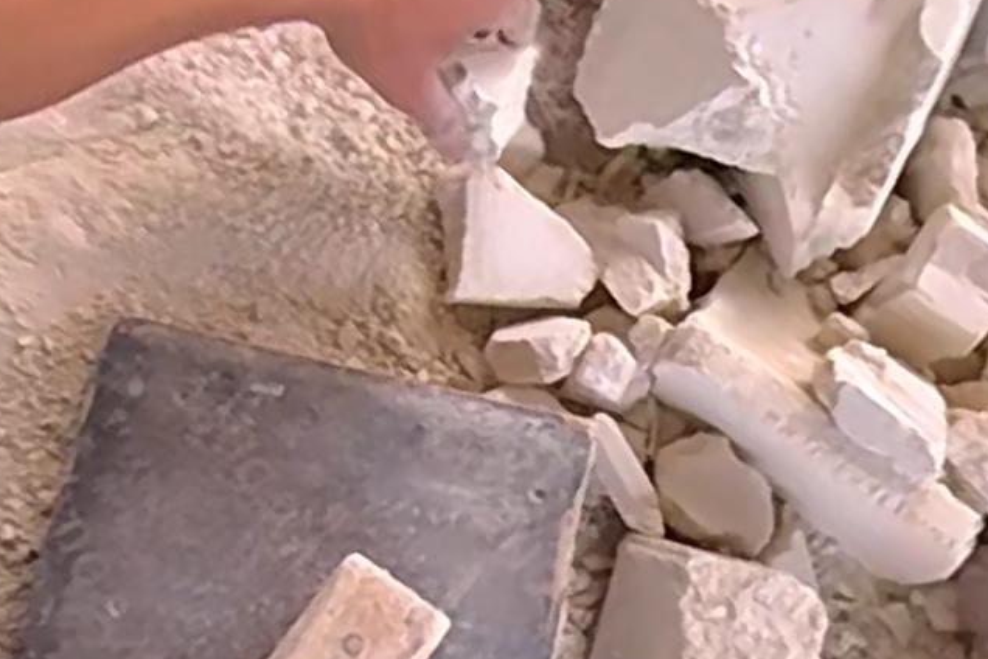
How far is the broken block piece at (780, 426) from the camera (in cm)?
60.8
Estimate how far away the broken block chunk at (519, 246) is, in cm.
63.8
